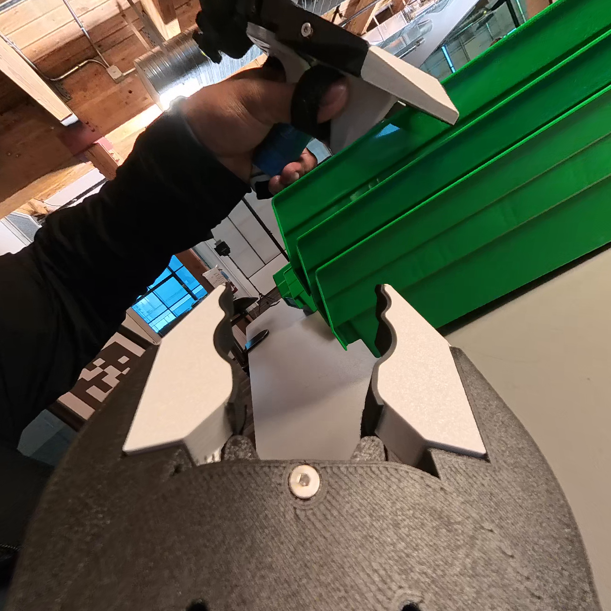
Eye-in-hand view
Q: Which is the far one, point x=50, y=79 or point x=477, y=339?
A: Point x=50, y=79.
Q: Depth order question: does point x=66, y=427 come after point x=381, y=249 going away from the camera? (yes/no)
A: Yes.
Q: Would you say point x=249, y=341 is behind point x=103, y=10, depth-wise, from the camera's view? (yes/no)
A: No.
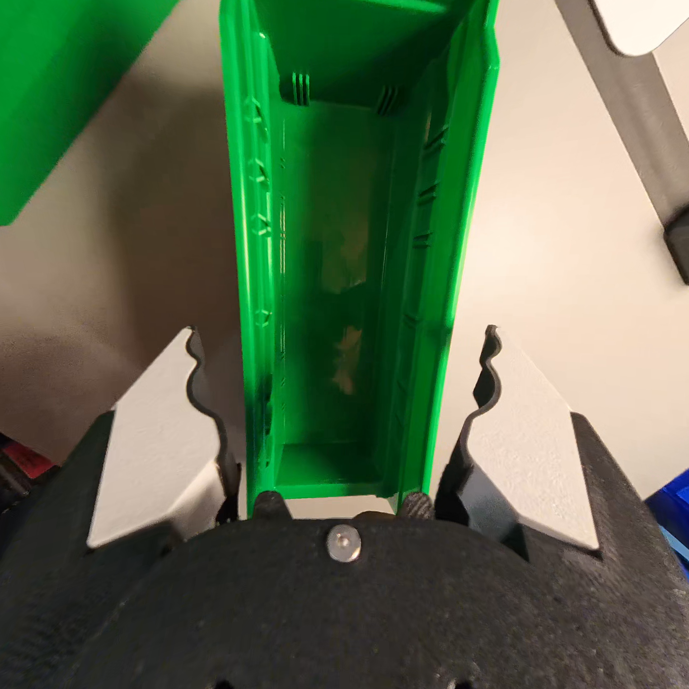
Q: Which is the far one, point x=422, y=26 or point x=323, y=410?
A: Point x=323, y=410.
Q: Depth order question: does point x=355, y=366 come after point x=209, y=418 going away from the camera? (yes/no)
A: Yes.
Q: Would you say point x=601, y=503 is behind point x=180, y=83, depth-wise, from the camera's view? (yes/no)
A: No.
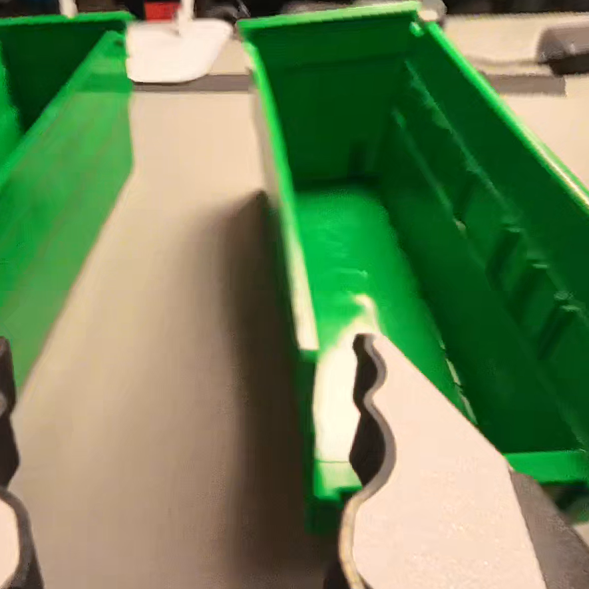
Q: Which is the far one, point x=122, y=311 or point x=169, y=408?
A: Point x=122, y=311.
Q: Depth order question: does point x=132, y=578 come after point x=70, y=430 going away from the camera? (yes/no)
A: No.
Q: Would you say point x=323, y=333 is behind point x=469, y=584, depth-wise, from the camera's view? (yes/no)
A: Yes.
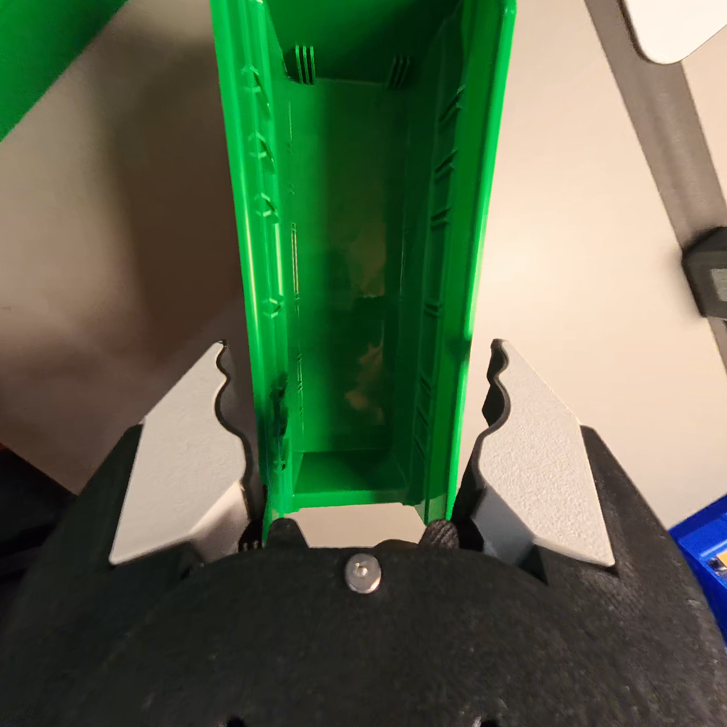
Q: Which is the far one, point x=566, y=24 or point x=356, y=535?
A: Point x=356, y=535.
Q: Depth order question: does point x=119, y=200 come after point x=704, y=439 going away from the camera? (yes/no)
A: No.
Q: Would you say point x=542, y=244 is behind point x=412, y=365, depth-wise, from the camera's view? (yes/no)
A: Yes.
